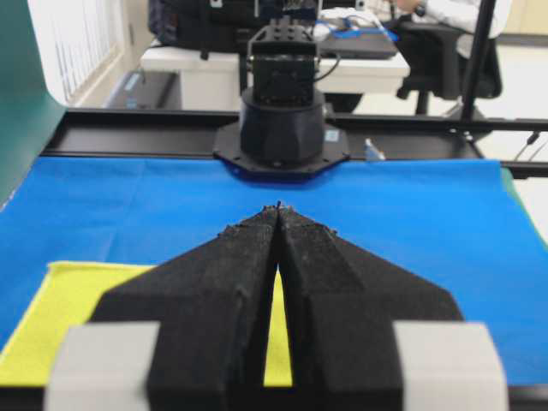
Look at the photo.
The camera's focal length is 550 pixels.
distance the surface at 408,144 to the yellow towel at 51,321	65.8 cm
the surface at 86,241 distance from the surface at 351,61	116.6 cm
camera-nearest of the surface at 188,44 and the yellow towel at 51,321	the yellow towel at 51,321
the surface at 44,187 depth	78.0 cm
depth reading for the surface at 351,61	162.0 cm
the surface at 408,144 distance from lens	94.6 cm
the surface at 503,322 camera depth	54.5 cm
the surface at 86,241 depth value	66.3 cm
